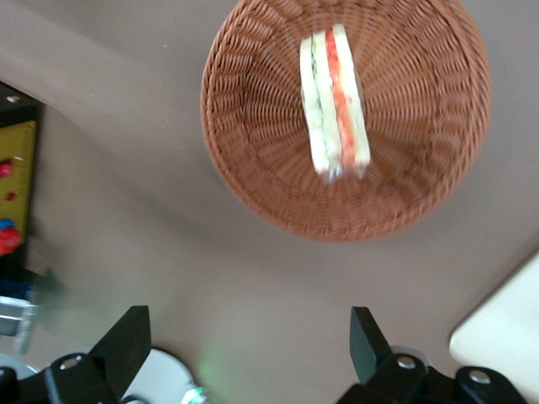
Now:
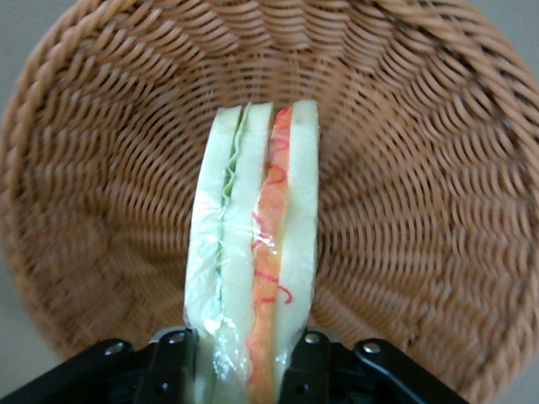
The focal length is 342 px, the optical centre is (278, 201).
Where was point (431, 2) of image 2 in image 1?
out of view
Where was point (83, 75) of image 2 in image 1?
[234, 45]
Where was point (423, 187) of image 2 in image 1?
[415, 62]
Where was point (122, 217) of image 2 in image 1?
[255, 121]
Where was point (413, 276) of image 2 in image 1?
[421, 117]
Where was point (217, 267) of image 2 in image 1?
[318, 104]
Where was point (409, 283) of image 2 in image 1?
[419, 122]
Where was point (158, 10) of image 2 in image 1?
[266, 4]
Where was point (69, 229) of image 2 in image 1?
[231, 130]
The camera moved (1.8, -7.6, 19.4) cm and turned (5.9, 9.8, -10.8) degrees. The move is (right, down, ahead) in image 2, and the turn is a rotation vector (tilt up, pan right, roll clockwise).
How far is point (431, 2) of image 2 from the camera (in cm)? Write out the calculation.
Match in image 1: out of view, so can't triangulate
Estimated depth: about 13.3 cm
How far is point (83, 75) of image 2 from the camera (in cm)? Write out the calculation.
Match in image 1: (234, 45)
Lens distortion: small
Without the rotation = (234, 45) rotated by (-5.9, -9.8, 10.8) degrees = (203, 71)
Shift in x = 203 - 83 = 120 px
Pixels from centre = 203 - 278 = -75 px
Depth = (focal length * move right - pixels from centre * move ahead) / shift = (342 * 1.8 - (-75) * 19.4) / 120 = (615.6 - (-1455)) / 120 = 2070.6 / 120 = 17.3 cm
